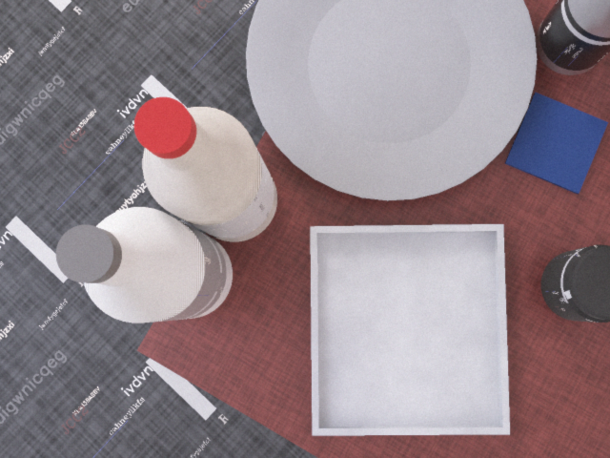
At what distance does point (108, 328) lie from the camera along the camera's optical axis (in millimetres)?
723

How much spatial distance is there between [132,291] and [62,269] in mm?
75

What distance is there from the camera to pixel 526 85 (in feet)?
2.311

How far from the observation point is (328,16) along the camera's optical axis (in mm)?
737

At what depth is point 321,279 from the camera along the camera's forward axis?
2.350 feet

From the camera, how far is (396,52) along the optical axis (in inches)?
28.79

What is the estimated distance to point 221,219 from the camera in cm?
55.9

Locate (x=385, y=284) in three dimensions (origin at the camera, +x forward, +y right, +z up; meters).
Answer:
(0.714, 0.070, -0.049)

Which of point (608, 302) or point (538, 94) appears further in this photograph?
point (538, 94)

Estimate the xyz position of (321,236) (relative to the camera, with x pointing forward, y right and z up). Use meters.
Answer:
(0.720, 0.015, -0.006)

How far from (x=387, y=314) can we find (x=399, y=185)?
112 mm

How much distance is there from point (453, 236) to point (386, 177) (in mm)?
78

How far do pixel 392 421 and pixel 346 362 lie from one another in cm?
6.3

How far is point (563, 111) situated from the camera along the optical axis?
0.720m

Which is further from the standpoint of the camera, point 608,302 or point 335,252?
point 335,252

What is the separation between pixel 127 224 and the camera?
0.506 metres

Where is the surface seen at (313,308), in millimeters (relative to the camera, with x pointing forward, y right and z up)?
(702, 7, -68)

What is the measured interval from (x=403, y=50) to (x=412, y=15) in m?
0.032

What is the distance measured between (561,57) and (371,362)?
306 millimetres

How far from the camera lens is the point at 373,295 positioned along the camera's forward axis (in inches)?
28.08
